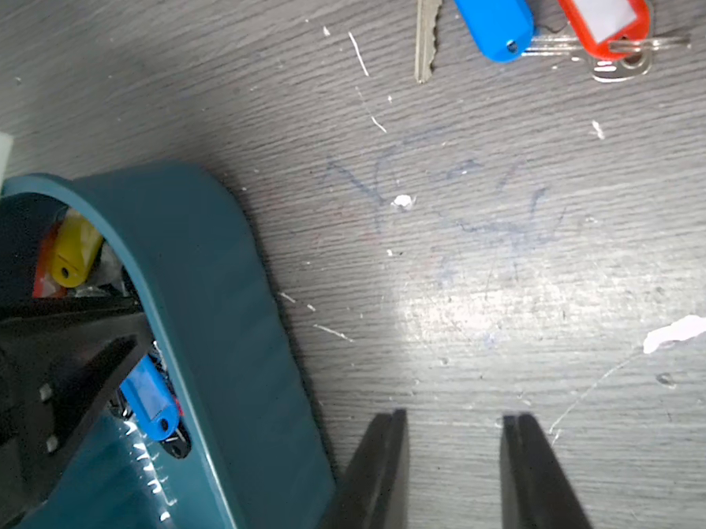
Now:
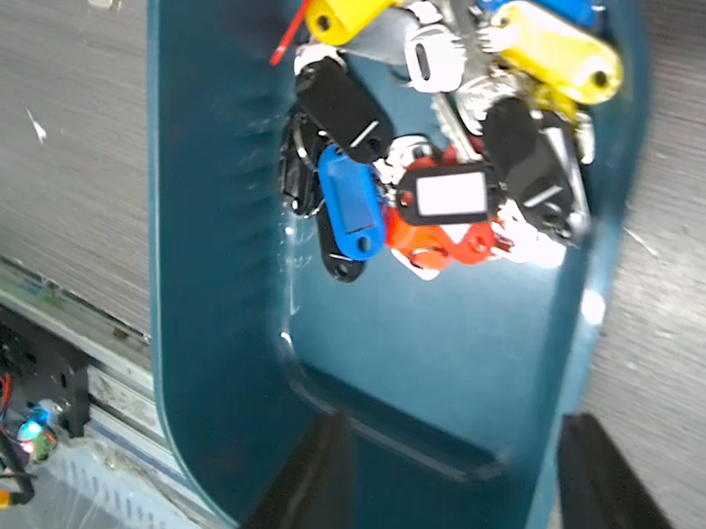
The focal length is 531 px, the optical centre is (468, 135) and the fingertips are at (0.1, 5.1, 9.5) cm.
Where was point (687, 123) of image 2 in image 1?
[309, 232]
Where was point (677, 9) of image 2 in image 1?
[262, 157]
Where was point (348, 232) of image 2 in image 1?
[150, 419]
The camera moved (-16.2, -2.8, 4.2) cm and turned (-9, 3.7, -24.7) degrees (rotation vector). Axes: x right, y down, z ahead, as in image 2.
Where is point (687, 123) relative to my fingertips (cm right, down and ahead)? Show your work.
Same point in image 1: (309, 232)
Lens distortion: small
Without the rotation = (309, 232) rotated by (9, -3.7, 24.7) degrees = (264, 68)
Shift in x = 264 - 687 = -423 px
Pixels from centre = 264 - 468 = -204 px
Depth = (focal length * move right - pixels from centre * move ahead) / shift = (531 * (-16.2) - (-204) * 4.2) / (-423) = (-8602.2 - (-856.8)) / (-423) = -7745.4 / (-423) = 18.3 cm
Right of the camera = (x - centre x) * depth / focal length = (687 - 468) * 18.3 / 531 = 7.5 cm
Down from the camera = (y - centre y) * depth / focal length = (123 - 135) * 18.3 / 531 = -0.4 cm
Offset = (right, down, depth) - fingertips = (7.5, -0.4, 18.3) - (0.1, 5.1, 9.5) = (7.4, -5.5, 8.8) cm
Would the fingertips close on that exact spot? no
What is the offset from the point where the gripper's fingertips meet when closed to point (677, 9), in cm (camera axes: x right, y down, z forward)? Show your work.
Same point in image 1: (262, 157)
Lens distortion: small
Without the rotation = (262, 157) rotated by (9, -3.7, 24.7) degrees = (246, -25)
Shift in x = 246 - 677 = -431 px
Pixels from centre = 246 - 468 = -222 px
Depth = (focal length * move right - pixels from centre * move ahead) / shift = (531 * (-16.2) - (-222) * 4.2) / (-431) = (-8602.2 - (-932.4)) / (-431) = -7669.8 / (-431) = 17.8 cm
Right of the camera ≈ 7.0 cm
Down from the camera ≈ -4.0 cm
Offset = (right, down, depth) - fingertips = (7.0, -4.0, 17.8) - (0.1, 5.1, 9.5) = (6.9, -9.1, 8.3) cm
Would the fingertips close on that exact spot? no
